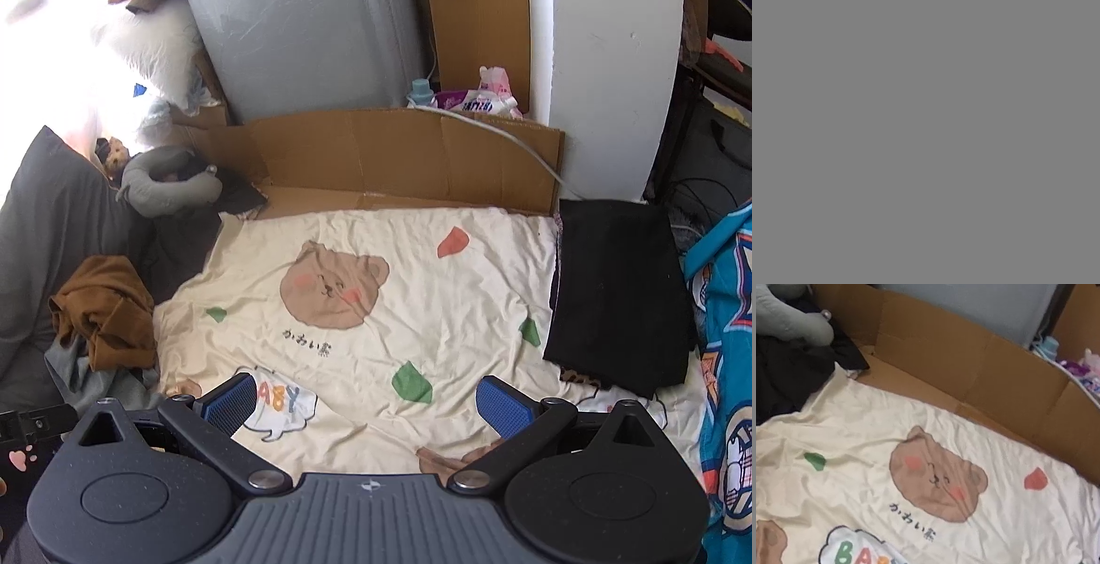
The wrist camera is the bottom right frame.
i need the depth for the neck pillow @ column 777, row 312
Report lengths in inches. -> From the lens, the neck pillow @ column 777, row 312 is about 25.6 inches away.
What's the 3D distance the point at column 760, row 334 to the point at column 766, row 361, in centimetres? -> Taking depth into account, the point at column 760, row 334 and the point at column 766, row 361 are 7.7 centimetres apart.
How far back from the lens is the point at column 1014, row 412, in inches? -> The depth of the point at column 1014, row 412 is 33.4 inches.
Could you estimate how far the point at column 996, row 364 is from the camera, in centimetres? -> In this image, the depth of the point at column 996, row 364 is roughly 80.9 centimetres.
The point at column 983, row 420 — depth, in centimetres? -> Looking through the camera, the point at column 983, row 420 is about 87.0 centimetres away.
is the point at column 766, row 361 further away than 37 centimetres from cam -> yes
